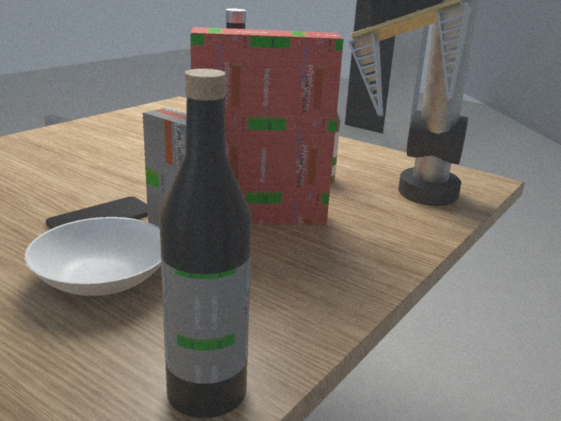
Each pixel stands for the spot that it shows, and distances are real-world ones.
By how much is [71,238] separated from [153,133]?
0.175 metres

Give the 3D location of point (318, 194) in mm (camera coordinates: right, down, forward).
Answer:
(58, -25, 878)

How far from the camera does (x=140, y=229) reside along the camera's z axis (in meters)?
0.781

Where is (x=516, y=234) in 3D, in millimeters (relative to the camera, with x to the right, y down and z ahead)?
(1058, 108, 2603)

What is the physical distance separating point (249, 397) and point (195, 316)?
0.123 m

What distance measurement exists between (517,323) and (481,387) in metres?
0.402

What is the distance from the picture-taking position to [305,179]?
34.09 inches

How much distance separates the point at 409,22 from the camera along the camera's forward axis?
640 millimetres

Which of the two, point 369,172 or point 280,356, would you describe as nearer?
point 280,356

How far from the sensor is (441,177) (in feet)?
3.250

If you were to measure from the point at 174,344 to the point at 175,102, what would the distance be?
112.9 cm

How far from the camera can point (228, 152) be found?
0.840 meters

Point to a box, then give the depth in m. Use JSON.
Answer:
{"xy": [278, 116], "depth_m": 0.823}

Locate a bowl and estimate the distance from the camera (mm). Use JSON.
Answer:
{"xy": [96, 255], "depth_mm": 768}

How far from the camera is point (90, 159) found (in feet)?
3.658

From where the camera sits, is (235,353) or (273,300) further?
(273,300)

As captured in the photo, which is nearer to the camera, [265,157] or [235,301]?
[235,301]

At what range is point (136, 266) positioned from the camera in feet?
2.457

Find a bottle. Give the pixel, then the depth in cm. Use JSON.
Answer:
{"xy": [205, 263], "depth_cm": 45.7}

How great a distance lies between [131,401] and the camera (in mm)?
538
